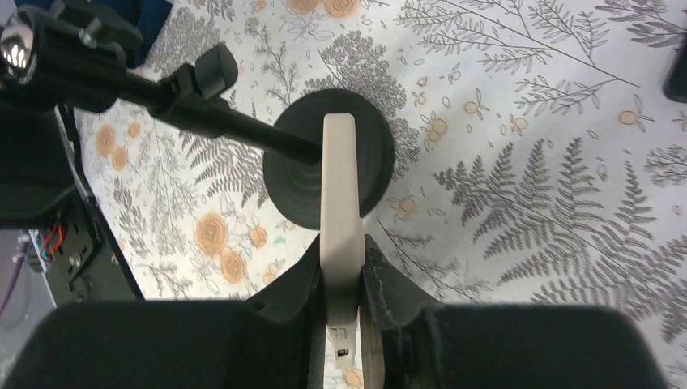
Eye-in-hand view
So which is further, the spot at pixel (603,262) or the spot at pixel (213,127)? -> The spot at pixel (603,262).
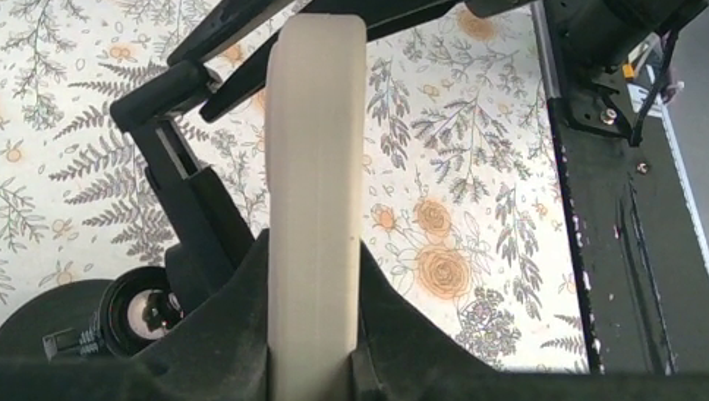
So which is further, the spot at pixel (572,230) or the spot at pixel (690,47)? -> The spot at pixel (690,47).
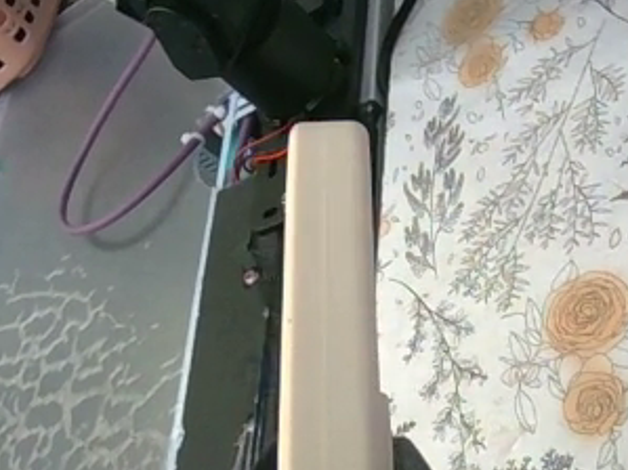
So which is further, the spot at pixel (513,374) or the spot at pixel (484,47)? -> The spot at pixel (484,47).
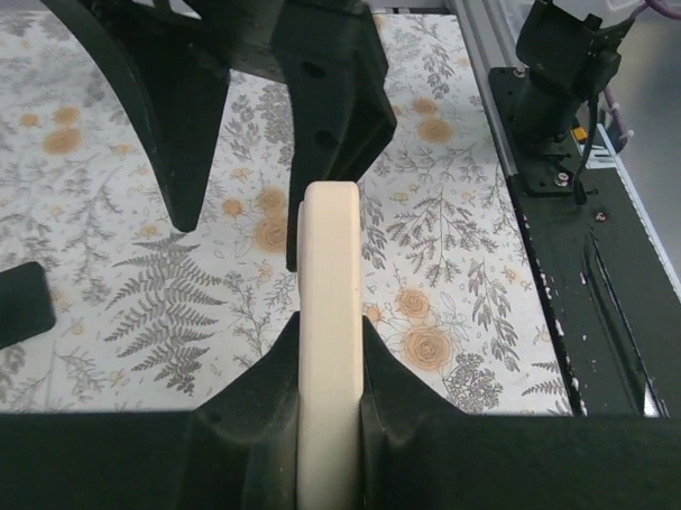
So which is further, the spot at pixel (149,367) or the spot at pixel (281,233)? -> The spot at pixel (281,233).
